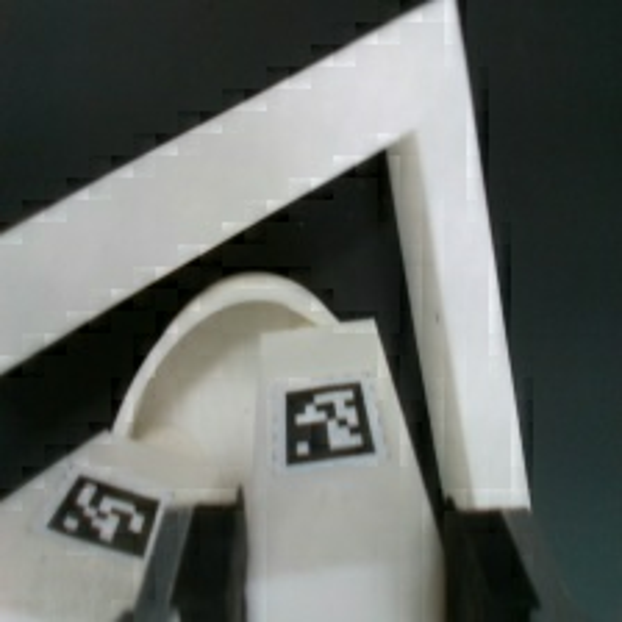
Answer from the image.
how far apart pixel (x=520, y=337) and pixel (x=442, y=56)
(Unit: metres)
0.08 metres.
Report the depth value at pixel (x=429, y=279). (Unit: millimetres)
155 millimetres.
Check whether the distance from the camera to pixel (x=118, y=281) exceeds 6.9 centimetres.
Yes.
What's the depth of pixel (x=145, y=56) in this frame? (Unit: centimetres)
15 centimetres.
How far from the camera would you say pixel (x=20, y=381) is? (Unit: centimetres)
15 centimetres.
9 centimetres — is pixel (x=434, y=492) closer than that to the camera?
No.
